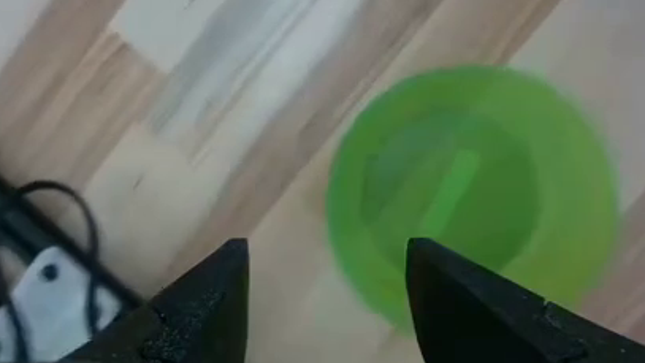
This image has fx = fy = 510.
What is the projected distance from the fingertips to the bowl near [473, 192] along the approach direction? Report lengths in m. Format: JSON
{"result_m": 0.152}

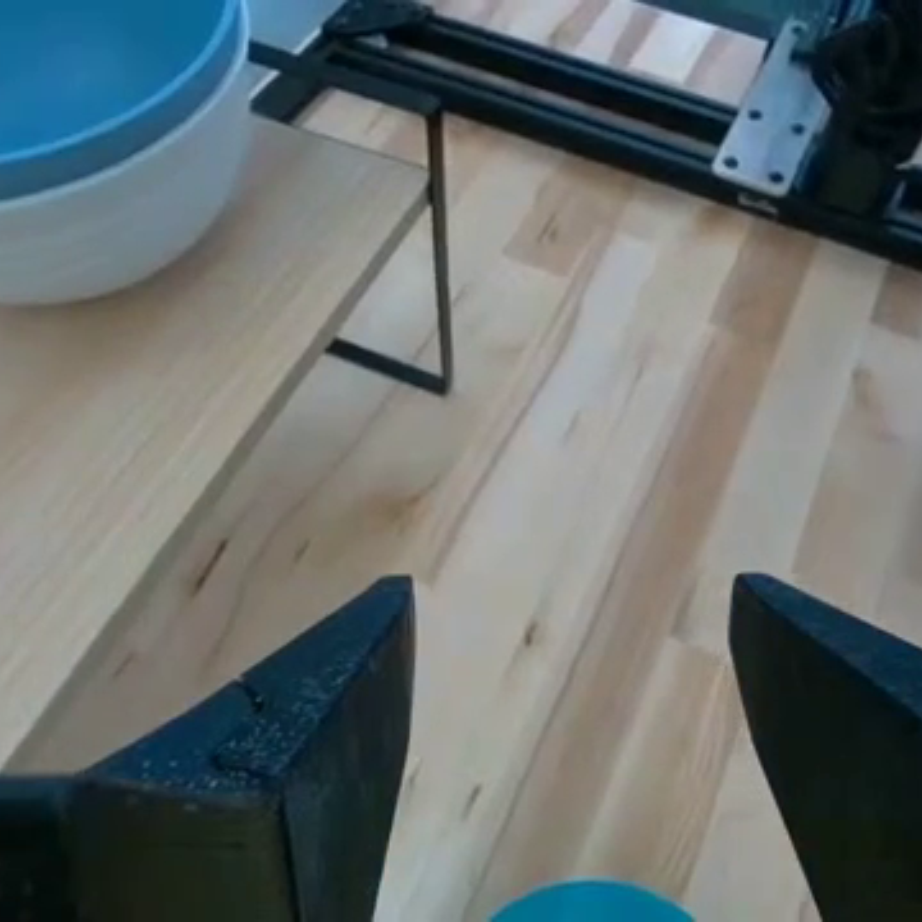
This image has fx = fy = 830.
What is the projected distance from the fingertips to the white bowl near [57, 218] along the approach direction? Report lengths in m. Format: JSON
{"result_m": 0.140}

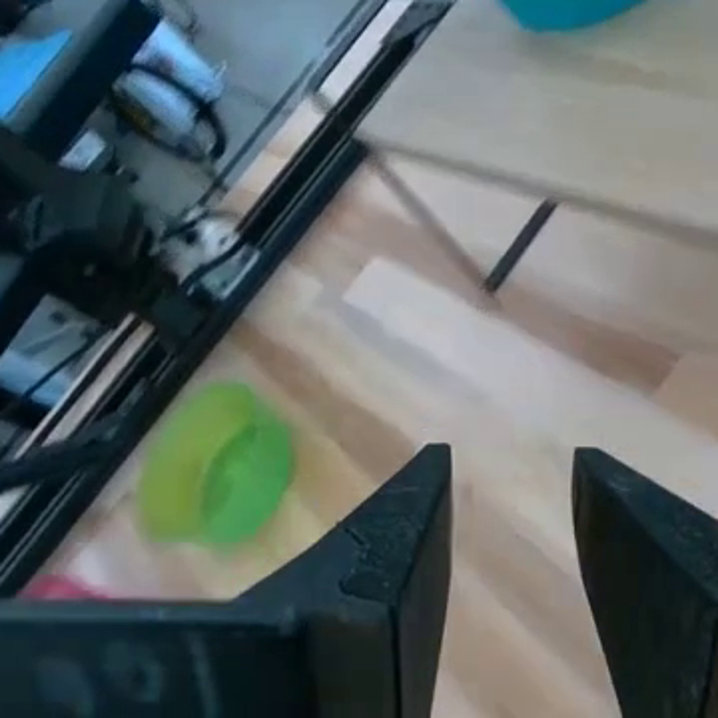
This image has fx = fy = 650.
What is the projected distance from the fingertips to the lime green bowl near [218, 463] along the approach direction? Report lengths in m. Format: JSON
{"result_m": 0.349}

